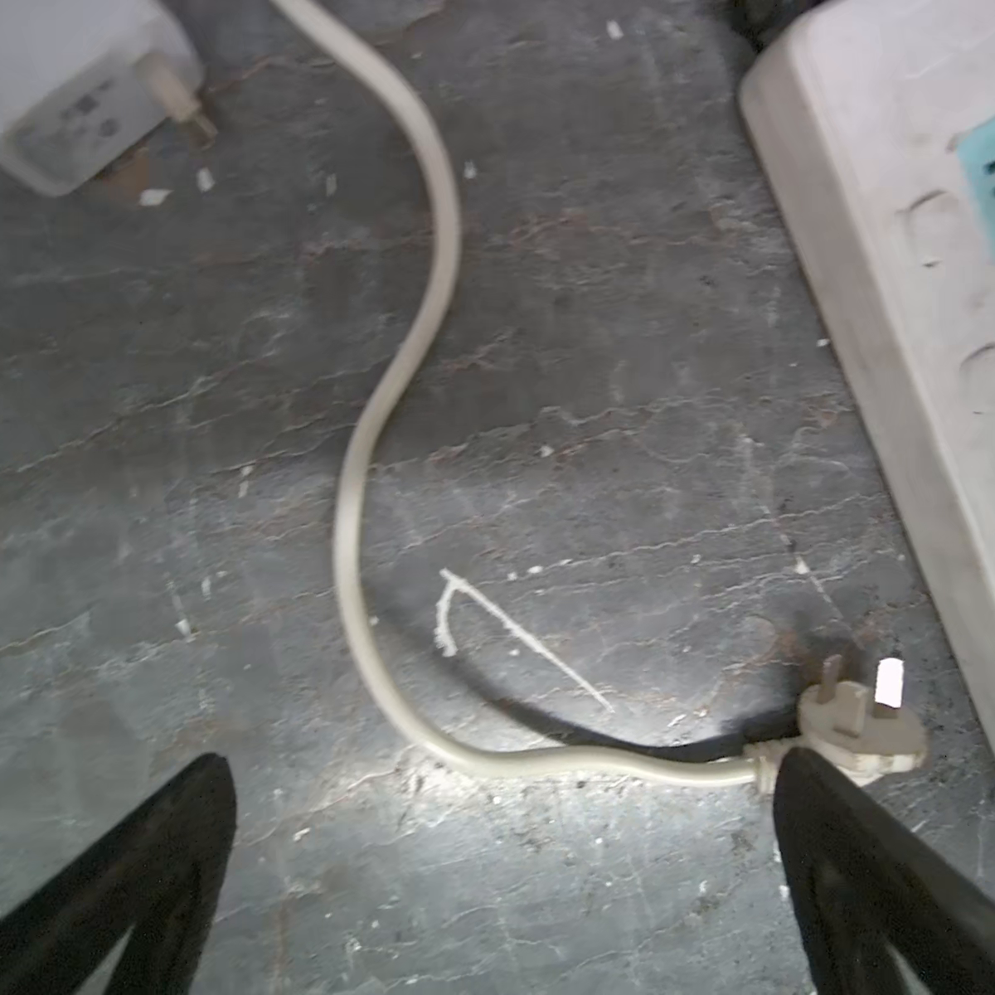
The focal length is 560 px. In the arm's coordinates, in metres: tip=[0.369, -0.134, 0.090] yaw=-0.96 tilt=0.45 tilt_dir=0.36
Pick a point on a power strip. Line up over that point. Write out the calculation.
Power strip: pixel (919, 118)
Spot straight below the gripper: (472, 637)
Gap right in the picture ~ 0.117 m
Gap up in the picture ~ 0.135 m
Picture right, in the arm's axes = (cos(yaw), sin(yaw)) = (cos(-0.96), sin(-0.96)) = (0.574, -0.819)
Picture up, in the arm's axes = (-sin(yaw), cos(yaw)) = (0.819, 0.574)
Move = gap right * picture right + gap up * picture up = 0.117 * (0.574, -0.819) + 0.135 * (0.819, 0.574) = (0.178, -0.018) m
Goal = tip + move = (0.369, -0.134) + (0.178, -0.018) = (0.547, -0.152) m
Distance to move = sqrt(0.178**2 + (-0.018)**2) = 0.179 m
Already lined up (within 0.02 m)? 0.179 >= 0.02, so no
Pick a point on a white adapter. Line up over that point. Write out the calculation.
White adapter: pixel (56, 77)
Spot straight below the gripper: (472, 637)
Gap right in the picture ~ -0.093 m
Gap up in the picture ~ 0.131 m
Picture right, in the arm's axes = (cos(yaw), sin(yaw)) = (cos(-0.96), sin(-0.96)) = (0.574, -0.819)
Picture up, in the arm's axes = (-sin(yaw), cos(yaw)) = (0.819, 0.574)
Move = gap right * picture right + gap up * picture up = -0.093 * (0.574, -0.819) + 0.131 * (0.819, 0.574) = (0.054, 0.151) m
Goal = tip + move = (0.369, -0.134) + (0.054, 0.151) = (0.423, 0.017) m
Distance to move = sqrt(0.054**2 + 0.151**2) = 0.160 m
Already lined up (within 0.02 m)? 0.160 >= 0.02, so no
